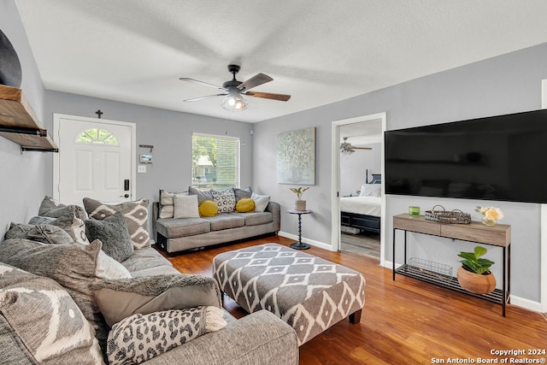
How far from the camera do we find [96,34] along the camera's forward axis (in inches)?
85.4

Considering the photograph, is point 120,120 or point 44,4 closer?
point 44,4

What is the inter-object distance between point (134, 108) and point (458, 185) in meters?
4.69

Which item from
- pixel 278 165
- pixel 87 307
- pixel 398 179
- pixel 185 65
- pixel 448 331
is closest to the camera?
pixel 87 307

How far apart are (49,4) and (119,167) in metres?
2.72

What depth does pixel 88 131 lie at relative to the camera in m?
3.91

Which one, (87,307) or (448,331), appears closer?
(87,307)

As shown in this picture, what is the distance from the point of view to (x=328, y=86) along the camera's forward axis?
3414mm

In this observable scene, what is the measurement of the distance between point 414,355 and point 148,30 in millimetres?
3156

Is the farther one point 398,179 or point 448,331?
point 398,179

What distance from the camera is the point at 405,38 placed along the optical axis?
221cm

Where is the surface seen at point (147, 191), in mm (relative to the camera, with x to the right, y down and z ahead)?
(-2169, 147, 4453)

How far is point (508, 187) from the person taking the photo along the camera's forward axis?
8.04 feet

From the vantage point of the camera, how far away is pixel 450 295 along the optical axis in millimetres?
2648

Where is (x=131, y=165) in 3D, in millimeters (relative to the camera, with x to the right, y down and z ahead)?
(-2343, -281, 4262)

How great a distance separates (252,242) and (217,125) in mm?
2450

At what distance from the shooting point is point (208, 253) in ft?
13.4

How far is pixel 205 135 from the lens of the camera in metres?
5.14

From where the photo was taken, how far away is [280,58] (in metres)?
2.59

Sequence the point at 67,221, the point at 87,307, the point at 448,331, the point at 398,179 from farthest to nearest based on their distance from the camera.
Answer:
the point at 398,179 → the point at 448,331 → the point at 67,221 → the point at 87,307

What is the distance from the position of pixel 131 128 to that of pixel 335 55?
135 inches

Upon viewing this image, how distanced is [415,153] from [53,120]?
190 inches

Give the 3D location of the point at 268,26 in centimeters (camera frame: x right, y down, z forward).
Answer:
(-4, -123, 203)
